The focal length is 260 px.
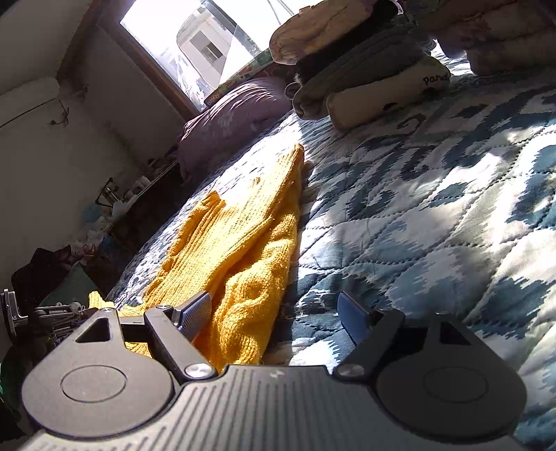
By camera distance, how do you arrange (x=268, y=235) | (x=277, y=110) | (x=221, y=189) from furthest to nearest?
1. (x=277, y=110)
2. (x=221, y=189)
3. (x=268, y=235)

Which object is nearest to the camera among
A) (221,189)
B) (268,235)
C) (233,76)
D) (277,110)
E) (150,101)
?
(268,235)

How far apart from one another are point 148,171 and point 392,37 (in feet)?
7.576

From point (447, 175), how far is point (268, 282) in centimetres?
14.9

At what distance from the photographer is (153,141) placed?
2026mm

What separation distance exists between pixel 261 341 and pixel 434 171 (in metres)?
0.171

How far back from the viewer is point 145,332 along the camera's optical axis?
7.9 cm

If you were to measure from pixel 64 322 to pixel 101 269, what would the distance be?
1.125 m

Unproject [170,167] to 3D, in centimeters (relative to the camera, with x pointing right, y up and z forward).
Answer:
(-75.0, 48.2, 171.7)

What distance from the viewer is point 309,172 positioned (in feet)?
1.111

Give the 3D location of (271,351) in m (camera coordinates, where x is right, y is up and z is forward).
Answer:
(-0.002, -0.072, 0.147)

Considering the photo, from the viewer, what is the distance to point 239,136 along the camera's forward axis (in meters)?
1.241

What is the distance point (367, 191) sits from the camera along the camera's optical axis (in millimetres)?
209

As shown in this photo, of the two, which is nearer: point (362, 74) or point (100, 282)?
point (362, 74)

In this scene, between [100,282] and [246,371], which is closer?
[246,371]

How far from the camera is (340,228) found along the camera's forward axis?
0.199 metres

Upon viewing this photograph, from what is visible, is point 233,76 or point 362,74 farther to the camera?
point 233,76

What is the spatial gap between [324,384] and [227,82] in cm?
189.8

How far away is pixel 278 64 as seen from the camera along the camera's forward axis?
142.9 centimetres

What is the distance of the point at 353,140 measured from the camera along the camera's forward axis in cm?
31.9

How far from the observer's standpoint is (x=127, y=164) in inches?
81.02

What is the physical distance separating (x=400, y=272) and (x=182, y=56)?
2.097m

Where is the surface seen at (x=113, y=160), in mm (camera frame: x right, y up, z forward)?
(-1461, 670, 1951)
